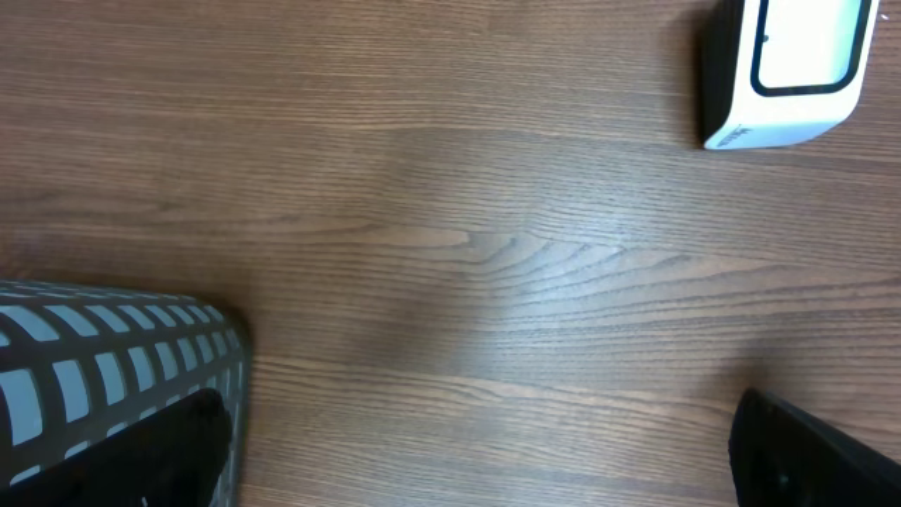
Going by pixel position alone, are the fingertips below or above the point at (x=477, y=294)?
below
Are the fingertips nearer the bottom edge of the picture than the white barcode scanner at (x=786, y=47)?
yes
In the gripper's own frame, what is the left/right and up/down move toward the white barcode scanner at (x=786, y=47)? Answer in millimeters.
229 millimetres to the right and 64 millimetres up
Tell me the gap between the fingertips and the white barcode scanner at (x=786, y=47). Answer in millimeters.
360 millimetres
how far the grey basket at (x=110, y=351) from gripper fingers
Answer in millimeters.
190 millimetres
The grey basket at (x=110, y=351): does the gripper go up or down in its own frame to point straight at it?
down
